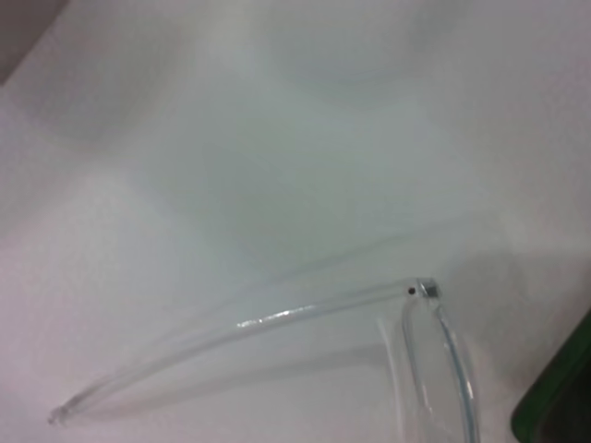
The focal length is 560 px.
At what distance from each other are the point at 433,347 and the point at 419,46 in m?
0.12

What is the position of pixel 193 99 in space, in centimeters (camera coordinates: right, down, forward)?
(-4.1, -4.7, 21.5)

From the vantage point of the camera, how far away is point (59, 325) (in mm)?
208

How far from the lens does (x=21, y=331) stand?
20.7cm

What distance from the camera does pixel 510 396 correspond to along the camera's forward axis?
0.692 feet

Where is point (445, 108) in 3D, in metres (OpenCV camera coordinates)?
(0.056, -0.045, 0.219)

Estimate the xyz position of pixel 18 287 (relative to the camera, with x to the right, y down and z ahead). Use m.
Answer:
(-0.105, 0.024, 0.209)

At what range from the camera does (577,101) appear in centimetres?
22.2

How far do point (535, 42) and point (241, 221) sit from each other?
13.5cm

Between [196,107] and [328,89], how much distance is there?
0.05 metres

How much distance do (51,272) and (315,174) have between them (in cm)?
10.5

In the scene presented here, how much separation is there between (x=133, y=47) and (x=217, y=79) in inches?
1.33

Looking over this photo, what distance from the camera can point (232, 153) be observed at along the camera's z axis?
214mm

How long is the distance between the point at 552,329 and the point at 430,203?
0.07 m

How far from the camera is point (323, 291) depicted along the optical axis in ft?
0.70

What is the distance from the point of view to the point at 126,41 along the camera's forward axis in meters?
0.21

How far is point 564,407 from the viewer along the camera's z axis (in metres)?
0.20

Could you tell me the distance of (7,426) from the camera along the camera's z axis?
0.669 feet
